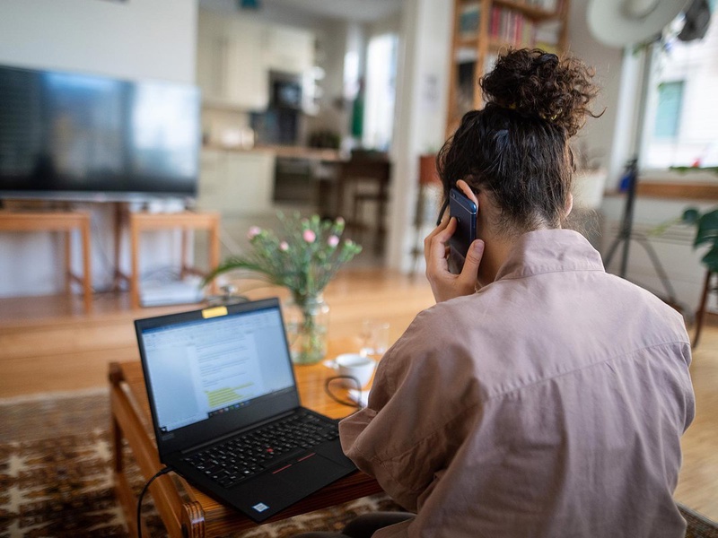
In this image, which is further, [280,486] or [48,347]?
[48,347]

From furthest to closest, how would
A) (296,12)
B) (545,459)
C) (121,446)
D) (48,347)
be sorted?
(296,12)
(48,347)
(121,446)
(545,459)

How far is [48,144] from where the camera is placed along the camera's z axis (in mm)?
3021

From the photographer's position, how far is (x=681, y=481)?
57.9 inches

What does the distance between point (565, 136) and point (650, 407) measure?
37 centimetres

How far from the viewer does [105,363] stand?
2.42m

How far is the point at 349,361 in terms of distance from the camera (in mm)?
1453

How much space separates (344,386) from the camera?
1.38m

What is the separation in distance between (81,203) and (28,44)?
2.91 feet

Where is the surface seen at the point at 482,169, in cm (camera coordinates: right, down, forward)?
(16, -13, 76)

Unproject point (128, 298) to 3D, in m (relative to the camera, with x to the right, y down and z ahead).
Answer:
(-1.36, 0.17, 3.38)

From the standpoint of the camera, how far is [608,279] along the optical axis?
2.28ft

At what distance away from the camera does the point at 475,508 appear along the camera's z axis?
1.95ft

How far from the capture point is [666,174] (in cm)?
388

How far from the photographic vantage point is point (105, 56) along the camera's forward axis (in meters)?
3.23

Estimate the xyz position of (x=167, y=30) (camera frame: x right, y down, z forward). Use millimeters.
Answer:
(-1122, -1395, 3359)

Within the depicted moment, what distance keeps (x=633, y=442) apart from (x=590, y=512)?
9 centimetres

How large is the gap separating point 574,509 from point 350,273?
12.3 feet

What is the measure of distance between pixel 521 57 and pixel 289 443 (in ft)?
2.38

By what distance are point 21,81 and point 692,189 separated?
3883 mm

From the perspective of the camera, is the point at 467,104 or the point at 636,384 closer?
the point at 636,384

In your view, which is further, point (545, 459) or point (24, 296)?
point (24, 296)

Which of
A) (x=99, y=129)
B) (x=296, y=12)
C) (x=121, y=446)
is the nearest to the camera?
(x=121, y=446)
